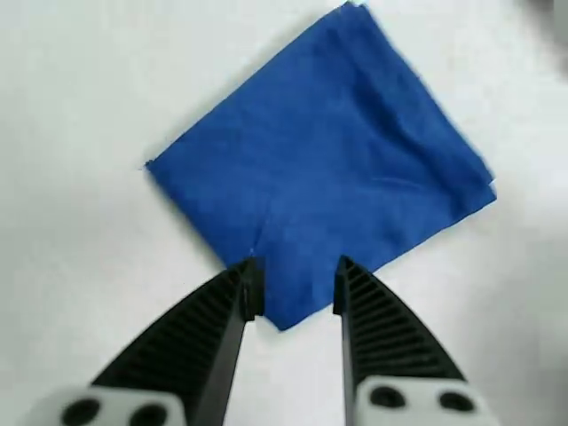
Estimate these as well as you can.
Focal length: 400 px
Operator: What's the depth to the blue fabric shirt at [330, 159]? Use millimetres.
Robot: around 266 millimetres
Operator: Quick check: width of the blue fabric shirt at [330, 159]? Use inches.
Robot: around 6.6 inches
